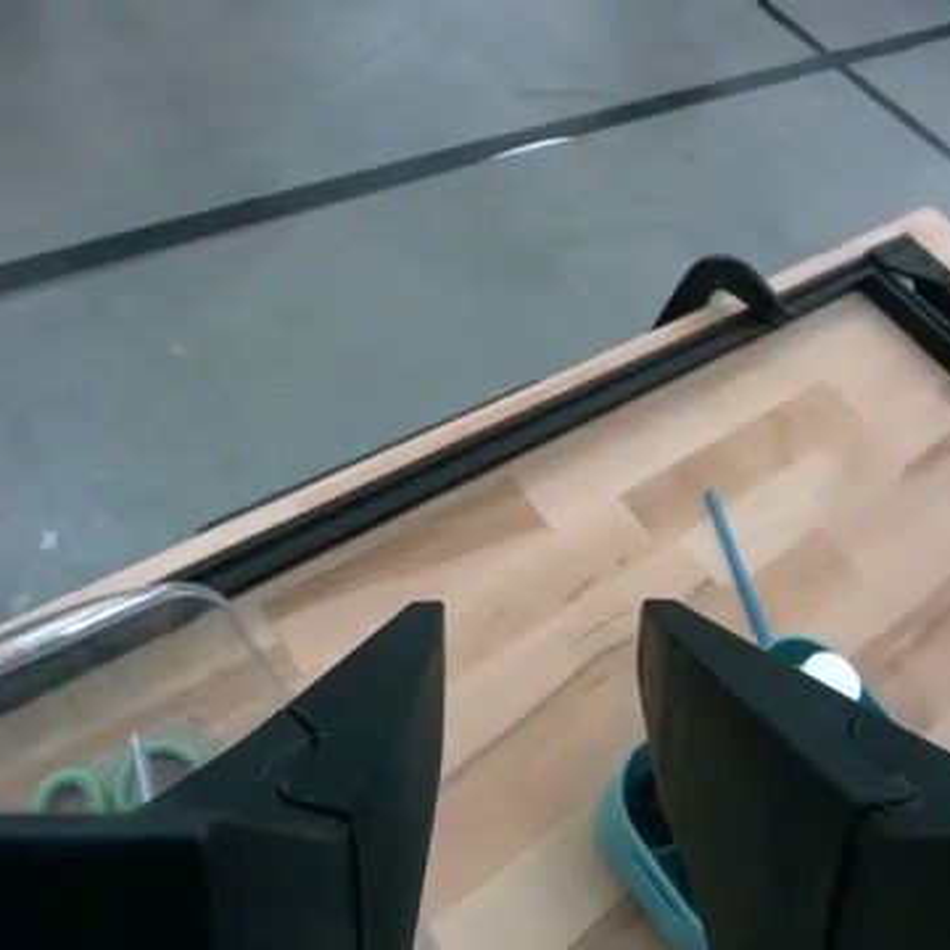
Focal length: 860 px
the depth at the green scissors at x=106, y=790? Measure in mm. A rough figure will do. Write numbers in words. Answer: Three hundred seventy-five millimetres.
Looking at the gripper, is the green scissors at x=106, y=790 off to its left or its right? Answer: Left.
wrist cam: the green scissors at x=106, y=790 above or below the jaws' center line, how far
Measure in mm. A rough figure will do. Write numbers in words. Answer: Down by two hundred millimetres.
